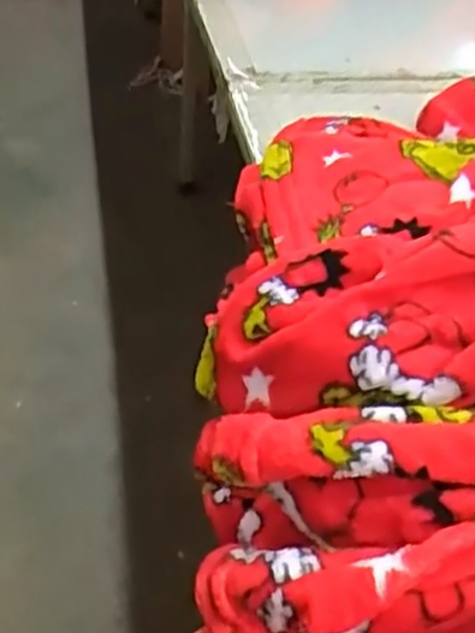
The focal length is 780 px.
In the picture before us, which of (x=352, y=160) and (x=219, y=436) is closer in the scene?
(x=219, y=436)

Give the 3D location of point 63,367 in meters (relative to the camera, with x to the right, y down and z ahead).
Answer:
(-0.345, 0.100, 1.514)

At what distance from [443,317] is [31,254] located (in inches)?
54.80

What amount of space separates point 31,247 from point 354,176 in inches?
50.11

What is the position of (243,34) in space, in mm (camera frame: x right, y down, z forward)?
(8, -426, 1158)

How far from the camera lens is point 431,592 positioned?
0.351 meters

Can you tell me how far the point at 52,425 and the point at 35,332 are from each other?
21.3 centimetres

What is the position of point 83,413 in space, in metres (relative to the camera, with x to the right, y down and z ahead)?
(-0.293, 0.182, 1.463)

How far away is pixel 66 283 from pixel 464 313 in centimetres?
133.5

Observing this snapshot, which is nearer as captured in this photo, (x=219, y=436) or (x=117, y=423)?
(x=219, y=436)

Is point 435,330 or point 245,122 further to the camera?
point 245,122

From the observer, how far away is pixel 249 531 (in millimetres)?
441

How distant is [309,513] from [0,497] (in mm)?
1132

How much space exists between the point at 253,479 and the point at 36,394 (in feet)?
3.868

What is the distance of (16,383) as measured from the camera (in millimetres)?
1494

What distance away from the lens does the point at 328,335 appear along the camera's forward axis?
41.7 cm

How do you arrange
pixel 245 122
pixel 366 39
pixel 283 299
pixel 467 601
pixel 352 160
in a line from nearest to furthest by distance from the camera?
pixel 467 601 < pixel 283 299 < pixel 352 160 < pixel 245 122 < pixel 366 39

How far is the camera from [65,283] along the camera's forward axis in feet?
5.423

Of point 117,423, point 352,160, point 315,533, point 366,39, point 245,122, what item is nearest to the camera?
point 315,533

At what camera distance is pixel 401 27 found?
1.188 metres

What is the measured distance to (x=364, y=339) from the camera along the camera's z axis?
412mm

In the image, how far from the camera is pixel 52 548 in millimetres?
1363

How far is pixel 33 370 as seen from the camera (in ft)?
4.950
